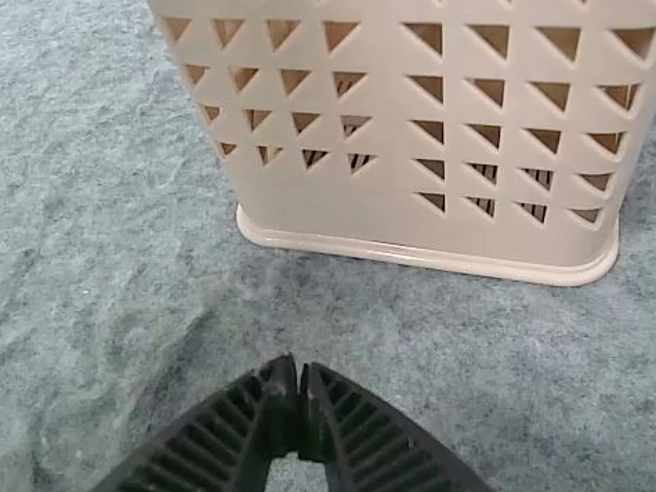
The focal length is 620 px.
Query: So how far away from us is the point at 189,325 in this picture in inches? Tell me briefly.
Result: Estimated at 8.7 inches.
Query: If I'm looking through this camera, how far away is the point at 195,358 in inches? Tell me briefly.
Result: It's about 8.3 inches away.
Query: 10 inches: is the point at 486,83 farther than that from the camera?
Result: no
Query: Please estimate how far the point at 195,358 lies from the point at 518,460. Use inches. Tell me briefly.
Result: It comes to 4.2 inches.
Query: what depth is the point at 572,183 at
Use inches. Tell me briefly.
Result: 6.9 inches or so.
